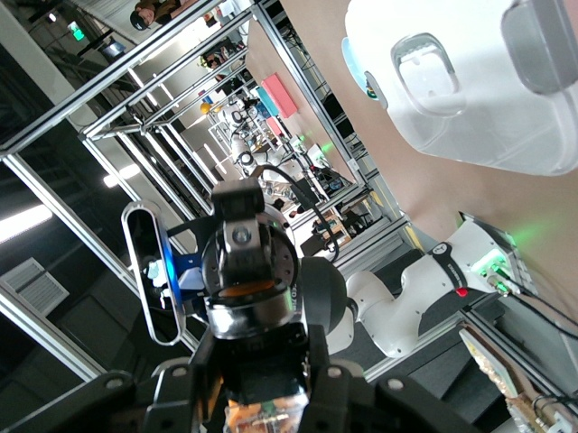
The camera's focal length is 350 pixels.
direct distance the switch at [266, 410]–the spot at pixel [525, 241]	78.7 cm
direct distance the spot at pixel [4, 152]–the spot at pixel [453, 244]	156.7 cm
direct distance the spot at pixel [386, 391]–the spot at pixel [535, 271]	86.0 cm
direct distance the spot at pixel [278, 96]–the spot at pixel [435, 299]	204.1 cm
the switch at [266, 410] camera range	13.9 cm
